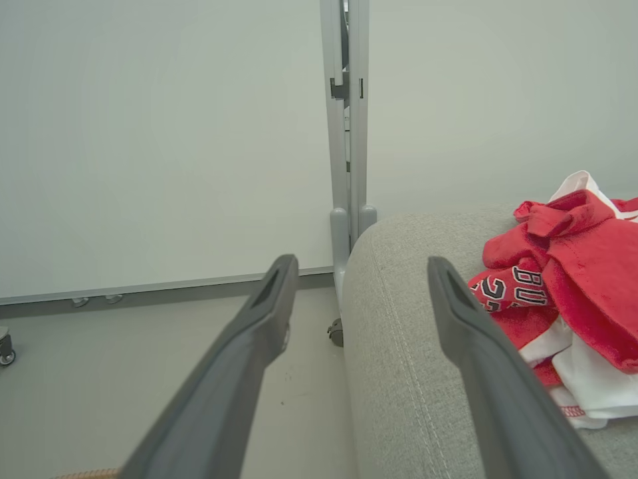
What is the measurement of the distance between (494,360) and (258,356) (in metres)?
0.06

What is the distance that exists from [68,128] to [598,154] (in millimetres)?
1121

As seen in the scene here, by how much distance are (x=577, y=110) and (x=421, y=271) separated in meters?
0.62

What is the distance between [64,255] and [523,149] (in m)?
1.05

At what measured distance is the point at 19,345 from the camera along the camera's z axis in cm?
78.4

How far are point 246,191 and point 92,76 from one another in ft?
1.06

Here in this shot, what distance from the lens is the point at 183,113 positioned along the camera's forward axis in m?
0.63

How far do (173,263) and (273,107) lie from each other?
42.8 centimetres

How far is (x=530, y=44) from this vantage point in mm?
578

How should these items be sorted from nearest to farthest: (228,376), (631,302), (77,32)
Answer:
(228,376) < (631,302) < (77,32)

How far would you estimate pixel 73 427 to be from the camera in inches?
23.66

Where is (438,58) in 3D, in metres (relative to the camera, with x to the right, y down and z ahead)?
(0.226, -0.341, 0.591)

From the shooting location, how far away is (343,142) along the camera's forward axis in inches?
26.39

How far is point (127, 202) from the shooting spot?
709mm

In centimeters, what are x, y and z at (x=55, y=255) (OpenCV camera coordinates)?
(-58.3, 3.5, 76.3)

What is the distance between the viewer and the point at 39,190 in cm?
68.6

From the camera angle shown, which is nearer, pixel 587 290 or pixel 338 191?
pixel 587 290

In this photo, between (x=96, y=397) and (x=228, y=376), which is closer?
(x=228, y=376)

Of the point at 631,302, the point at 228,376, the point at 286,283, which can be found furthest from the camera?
the point at 631,302

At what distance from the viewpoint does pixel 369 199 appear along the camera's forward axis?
73.4 centimetres

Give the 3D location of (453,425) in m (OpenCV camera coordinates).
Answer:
(0.092, 0.127, 0.213)

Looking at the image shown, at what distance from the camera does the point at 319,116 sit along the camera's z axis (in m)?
0.64

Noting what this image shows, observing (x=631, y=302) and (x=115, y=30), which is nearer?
(x=631, y=302)
